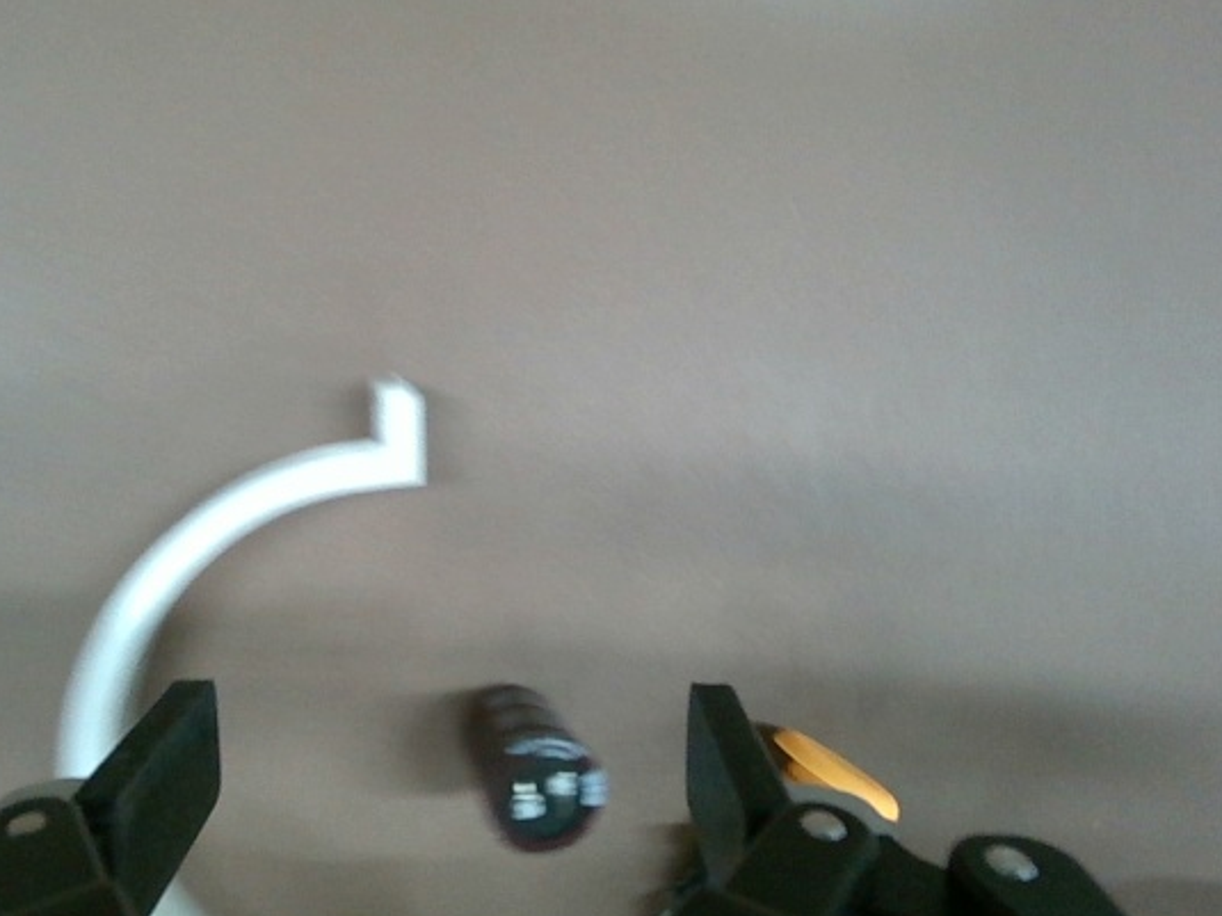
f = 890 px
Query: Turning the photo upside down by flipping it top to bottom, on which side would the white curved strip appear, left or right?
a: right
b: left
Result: b
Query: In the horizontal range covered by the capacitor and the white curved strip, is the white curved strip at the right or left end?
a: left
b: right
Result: a
